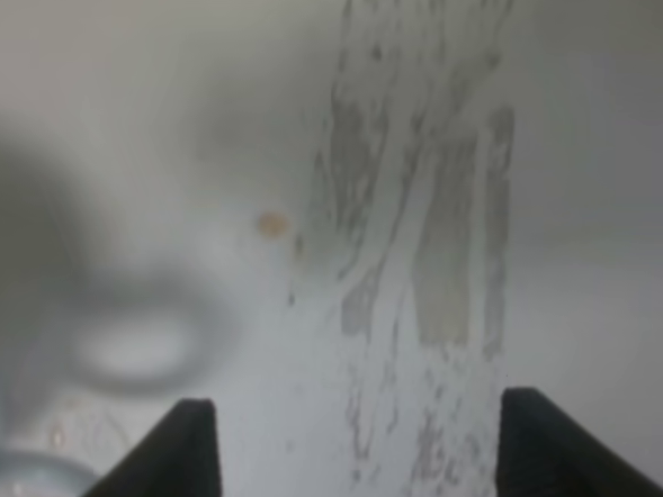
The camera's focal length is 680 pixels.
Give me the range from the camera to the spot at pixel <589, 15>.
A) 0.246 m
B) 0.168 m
B

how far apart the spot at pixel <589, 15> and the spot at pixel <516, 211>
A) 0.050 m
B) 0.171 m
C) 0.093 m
A

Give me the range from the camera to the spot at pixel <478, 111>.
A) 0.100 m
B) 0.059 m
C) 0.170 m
C

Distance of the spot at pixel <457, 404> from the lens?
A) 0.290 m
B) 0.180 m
B

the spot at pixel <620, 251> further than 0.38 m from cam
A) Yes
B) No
B

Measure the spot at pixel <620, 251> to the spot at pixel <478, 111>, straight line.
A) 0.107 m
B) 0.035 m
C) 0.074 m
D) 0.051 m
D

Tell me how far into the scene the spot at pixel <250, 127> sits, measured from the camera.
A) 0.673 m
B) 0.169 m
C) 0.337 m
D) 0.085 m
B

